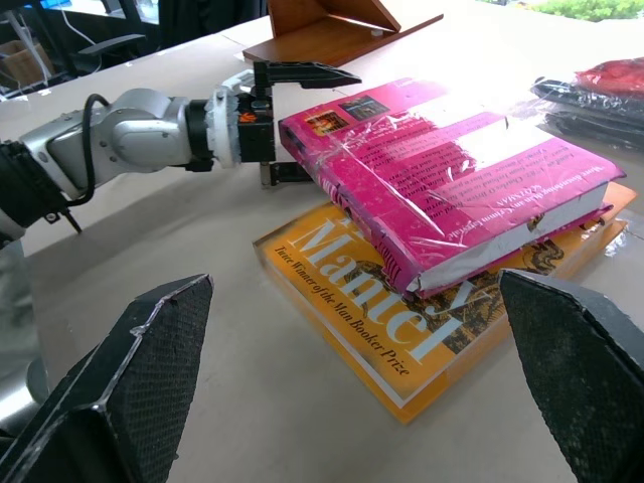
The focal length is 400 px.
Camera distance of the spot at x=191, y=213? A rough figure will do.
34 centimeters
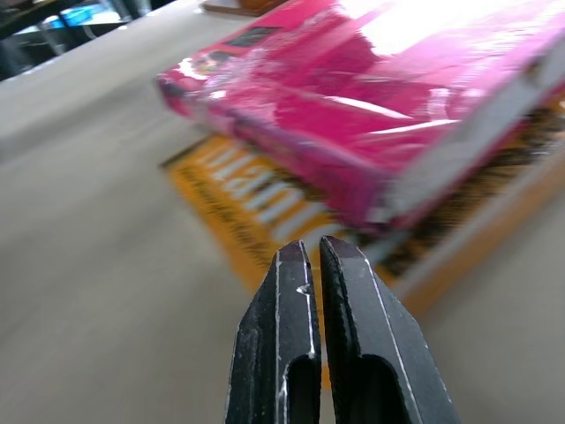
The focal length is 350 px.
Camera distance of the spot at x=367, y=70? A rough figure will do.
15 centimeters
